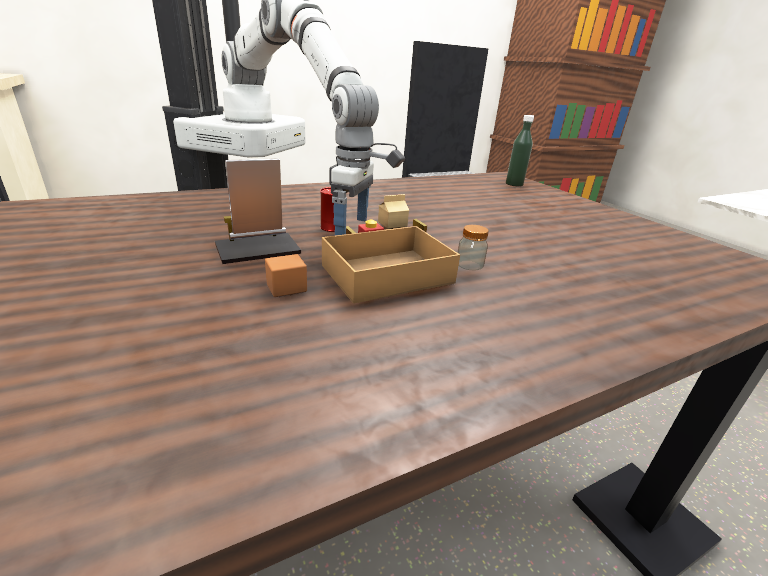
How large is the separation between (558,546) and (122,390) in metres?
1.209

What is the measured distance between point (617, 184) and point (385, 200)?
4.289 metres

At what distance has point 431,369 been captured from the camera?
1.671 ft

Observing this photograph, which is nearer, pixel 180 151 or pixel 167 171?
pixel 180 151

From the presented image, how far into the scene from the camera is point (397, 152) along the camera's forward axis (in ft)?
2.435

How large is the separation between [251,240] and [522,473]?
1.142 meters

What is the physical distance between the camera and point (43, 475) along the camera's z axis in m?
0.352

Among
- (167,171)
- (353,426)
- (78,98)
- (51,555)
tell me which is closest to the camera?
(51,555)

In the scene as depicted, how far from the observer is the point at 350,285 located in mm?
635

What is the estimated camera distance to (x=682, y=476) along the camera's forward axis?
105.3cm

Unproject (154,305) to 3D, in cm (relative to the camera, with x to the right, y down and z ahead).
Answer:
(-33.5, 2.6, 59.6)

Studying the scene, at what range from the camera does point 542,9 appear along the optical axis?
2.962 m

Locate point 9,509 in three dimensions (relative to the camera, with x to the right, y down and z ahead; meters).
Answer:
(-0.298, 0.176, 0.324)

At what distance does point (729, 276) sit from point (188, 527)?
3.326 ft

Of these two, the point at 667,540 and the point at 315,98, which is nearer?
the point at 667,540

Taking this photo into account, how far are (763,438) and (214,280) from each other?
2.020m

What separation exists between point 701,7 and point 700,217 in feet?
5.739

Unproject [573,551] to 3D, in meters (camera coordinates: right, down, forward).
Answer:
(0.527, 0.732, 1.133)

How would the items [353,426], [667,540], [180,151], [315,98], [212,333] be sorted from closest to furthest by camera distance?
[353,426]
[212,333]
[667,540]
[180,151]
[315,98]

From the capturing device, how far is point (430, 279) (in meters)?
0.689

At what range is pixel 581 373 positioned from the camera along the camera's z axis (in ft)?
1.711

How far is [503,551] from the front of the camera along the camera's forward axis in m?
1.121

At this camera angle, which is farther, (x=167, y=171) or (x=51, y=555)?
(x=167, y=171)
